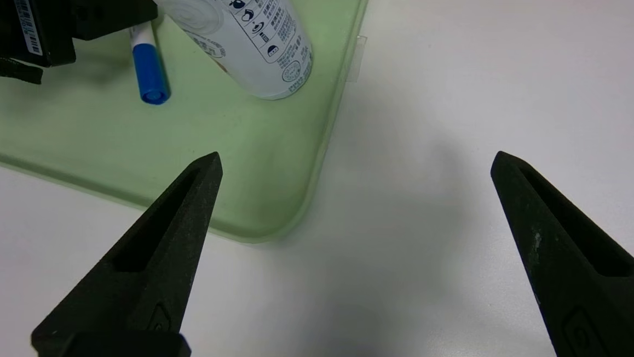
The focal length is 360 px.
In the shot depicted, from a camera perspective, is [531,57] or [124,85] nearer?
[531,57]

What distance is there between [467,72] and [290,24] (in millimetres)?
102

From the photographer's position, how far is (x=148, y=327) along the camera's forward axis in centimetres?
6.8

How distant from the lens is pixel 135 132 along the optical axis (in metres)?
0.243

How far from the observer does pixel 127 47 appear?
0.853 feet

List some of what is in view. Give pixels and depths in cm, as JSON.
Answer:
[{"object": "worktop", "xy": [409, 226], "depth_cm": 18.9}]

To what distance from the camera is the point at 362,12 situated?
21.7 cm

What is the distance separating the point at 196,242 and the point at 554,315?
9.1 centimetres

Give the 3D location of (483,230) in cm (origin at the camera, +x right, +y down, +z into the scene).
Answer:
(8.6, 2.6, 18.0)

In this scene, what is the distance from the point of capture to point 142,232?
82 millimetres

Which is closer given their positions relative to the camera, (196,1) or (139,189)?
(196,1)

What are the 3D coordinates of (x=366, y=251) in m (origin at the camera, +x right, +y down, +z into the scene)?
(0.027, 0.040, 0.192)

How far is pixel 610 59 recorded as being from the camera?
0.594 ft

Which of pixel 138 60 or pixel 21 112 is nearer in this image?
pixel 138 60

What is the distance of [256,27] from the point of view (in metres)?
0.154

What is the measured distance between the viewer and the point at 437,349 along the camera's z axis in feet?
0.571

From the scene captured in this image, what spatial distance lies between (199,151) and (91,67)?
0.390ft

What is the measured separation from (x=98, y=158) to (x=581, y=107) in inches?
11.66
